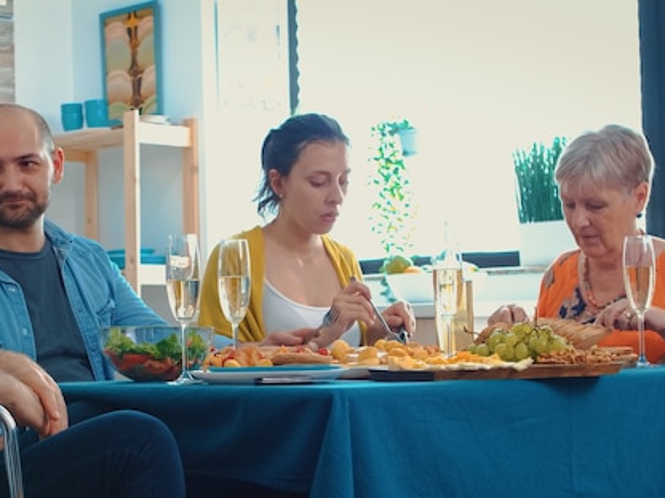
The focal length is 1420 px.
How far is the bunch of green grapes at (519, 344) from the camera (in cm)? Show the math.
Endpoints: (468, 349), (567, 340)
True size ≈ 14.9 cm
Size in pixels = √((567 − 468)² + (349 − 340)²) = 99 px
Depth = focal length × true size ÷ size in pixels = 1420 × 14.9 ÷ 99 = 213.7 cm
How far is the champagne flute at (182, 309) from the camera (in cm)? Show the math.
Endpoints: (181, 235), (185, 383)
True size ≈ 23.4 cm
Size in pixels = √((185 − 181)² + (383 − 235)²) = 148 px
Depth = focal length × true size ÷ size in pixels = 1420 × 23.4 ÷ 148 = 224.5 cm
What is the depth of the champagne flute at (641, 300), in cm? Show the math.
Endpoints: (639, 234), (638, 366)
True size ≈ 22.0 cm
Size in pixels = √((639 − 638)² + (366 − 234)²) = 132 px
Depth = focal length × true size ÷ size in pixels = 1420 × 22.0 ÷ 132 = 236.7 cm
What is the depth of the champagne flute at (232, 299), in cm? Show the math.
Endpoints: (234, 238), (234, 346)
True size ≈ 17.4 cm
Size in pixels = 346 − 238 = 108 px
Depth = focal length × true size ÷ size in pixels = 1420 × 17.4 ÷ 108 = 228.8 cm
